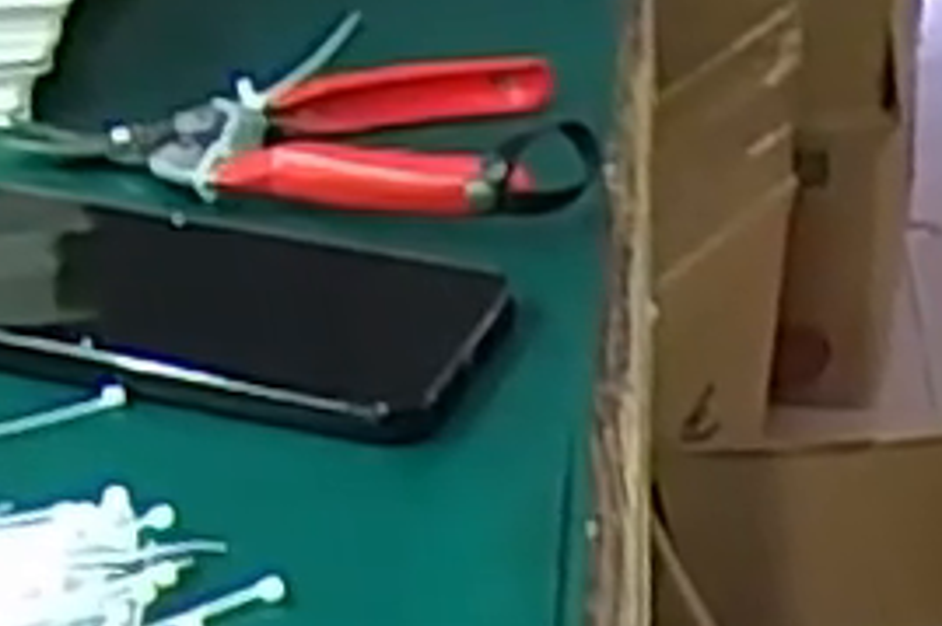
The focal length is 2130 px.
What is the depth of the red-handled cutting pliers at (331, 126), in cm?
62.4
